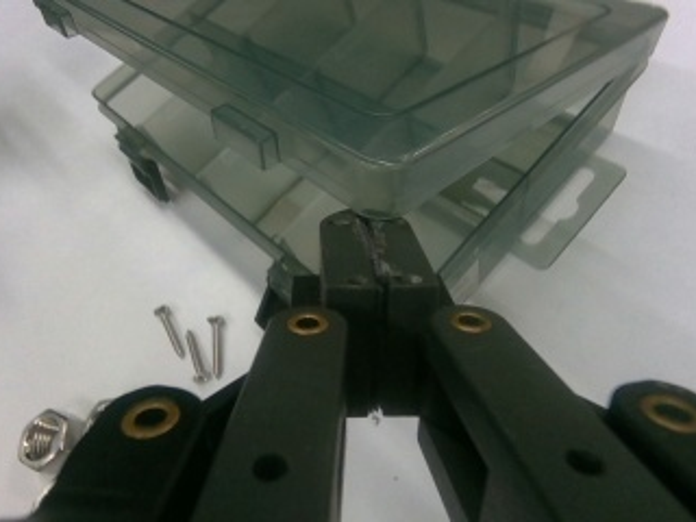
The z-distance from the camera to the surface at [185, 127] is 213 millimeters.
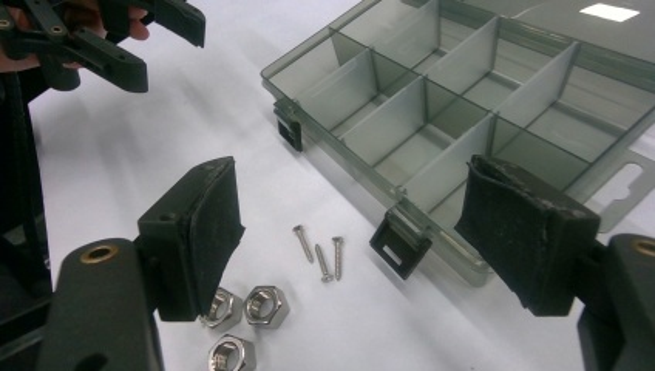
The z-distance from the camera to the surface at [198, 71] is 354 millimeters.
